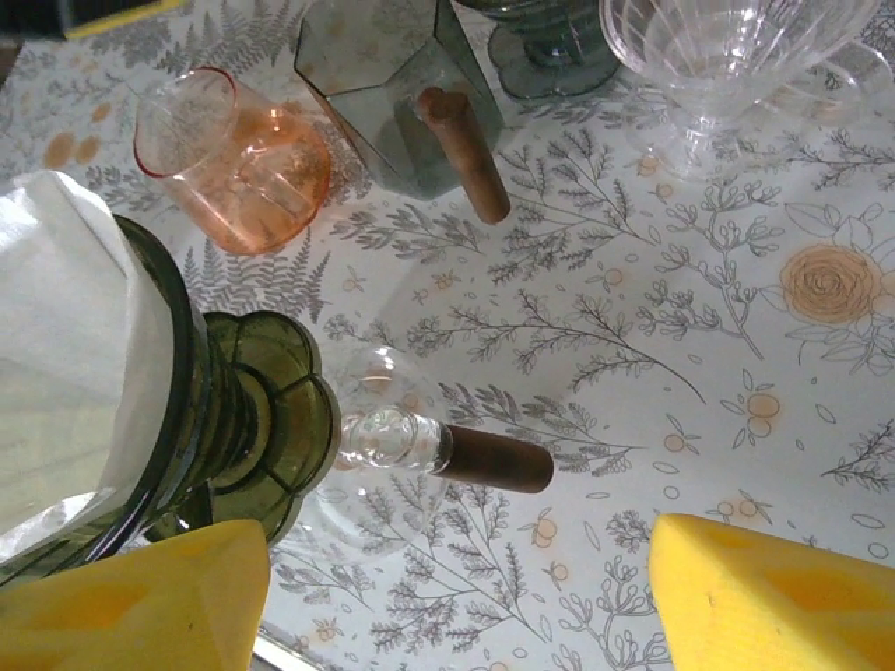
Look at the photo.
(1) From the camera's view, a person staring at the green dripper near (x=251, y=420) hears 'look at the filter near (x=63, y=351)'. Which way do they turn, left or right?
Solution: Left.
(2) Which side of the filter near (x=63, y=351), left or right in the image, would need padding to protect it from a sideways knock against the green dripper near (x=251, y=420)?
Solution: Right.
